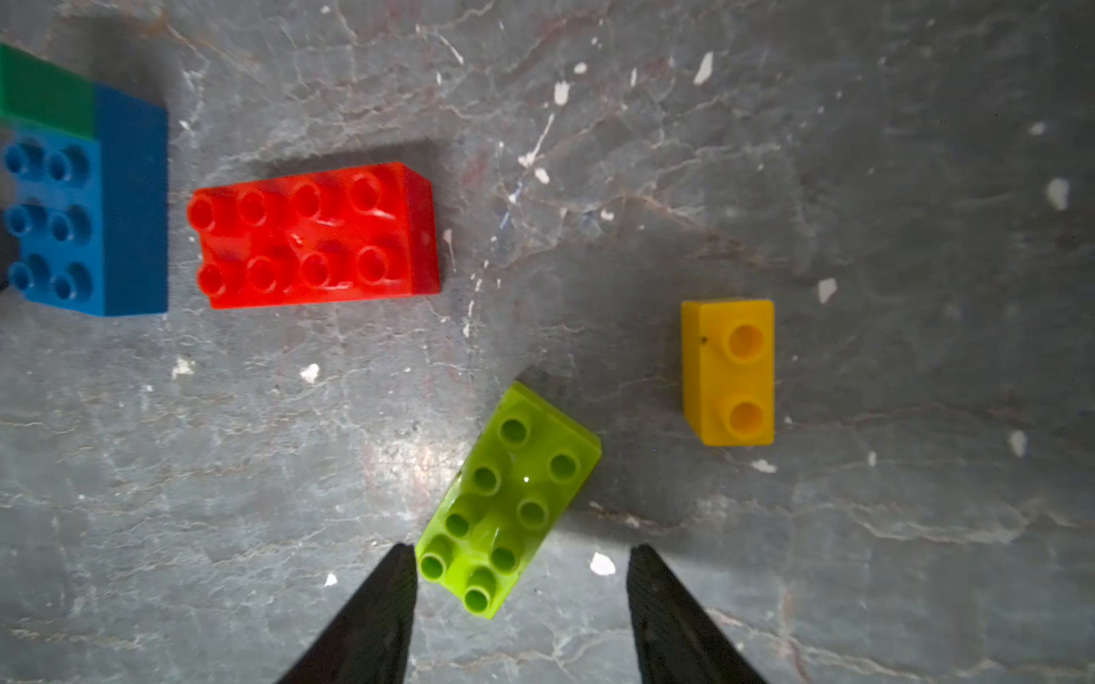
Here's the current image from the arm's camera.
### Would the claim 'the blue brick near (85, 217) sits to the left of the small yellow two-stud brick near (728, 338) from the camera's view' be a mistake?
no

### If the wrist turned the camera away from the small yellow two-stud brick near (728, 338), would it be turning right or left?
left

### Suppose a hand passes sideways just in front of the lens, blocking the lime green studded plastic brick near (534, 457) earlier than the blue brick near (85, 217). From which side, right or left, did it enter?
right

